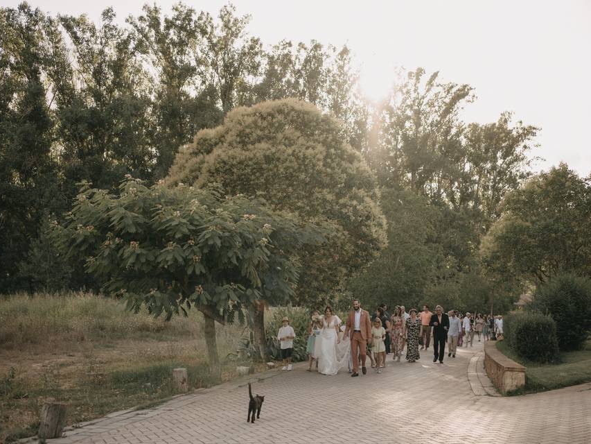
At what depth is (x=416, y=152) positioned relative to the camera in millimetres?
49867

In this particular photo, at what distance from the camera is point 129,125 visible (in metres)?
40.4

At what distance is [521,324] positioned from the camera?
18.0m

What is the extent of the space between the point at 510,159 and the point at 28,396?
48.6 m

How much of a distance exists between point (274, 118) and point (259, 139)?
1.00 m

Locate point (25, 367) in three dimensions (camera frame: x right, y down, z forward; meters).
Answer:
(-8.11, 4.37, 17.48)

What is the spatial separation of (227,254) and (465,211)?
142 feet

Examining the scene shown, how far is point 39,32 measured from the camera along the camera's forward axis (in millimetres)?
44009

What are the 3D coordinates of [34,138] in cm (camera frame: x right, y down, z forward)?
(-1820, -583, 4058)

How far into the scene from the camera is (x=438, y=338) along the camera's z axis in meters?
20.2

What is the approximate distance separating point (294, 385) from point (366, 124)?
1470 inches

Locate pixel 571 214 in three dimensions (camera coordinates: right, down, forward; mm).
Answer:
(14858, -430, 30824)

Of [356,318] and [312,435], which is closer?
[312,435]

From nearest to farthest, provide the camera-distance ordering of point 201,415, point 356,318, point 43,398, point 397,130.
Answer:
point 201,415
point 43,398
point 356,318
point 397,130

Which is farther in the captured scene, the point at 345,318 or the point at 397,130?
the point at 397,130

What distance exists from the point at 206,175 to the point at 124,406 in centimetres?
886

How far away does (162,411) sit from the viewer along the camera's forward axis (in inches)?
422

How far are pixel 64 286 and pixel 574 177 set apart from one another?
1240 inches

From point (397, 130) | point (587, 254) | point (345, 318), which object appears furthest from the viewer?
point (397, 130)

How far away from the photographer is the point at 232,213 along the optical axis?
14.7m

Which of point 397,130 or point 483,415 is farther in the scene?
point 397,130

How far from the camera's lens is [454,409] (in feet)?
36.4

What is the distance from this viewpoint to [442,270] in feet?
161
